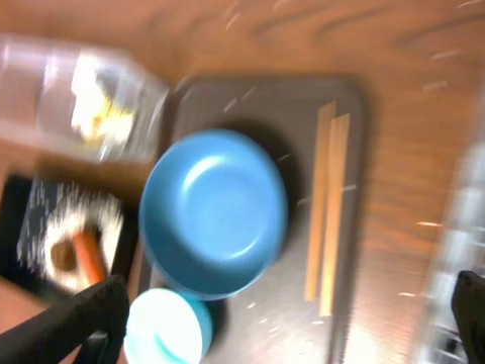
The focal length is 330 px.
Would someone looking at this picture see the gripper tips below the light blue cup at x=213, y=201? yes
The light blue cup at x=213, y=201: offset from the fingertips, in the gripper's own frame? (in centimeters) 10.6 centimetres left; 14.6 centimetres down; 33.2 centimetres forward
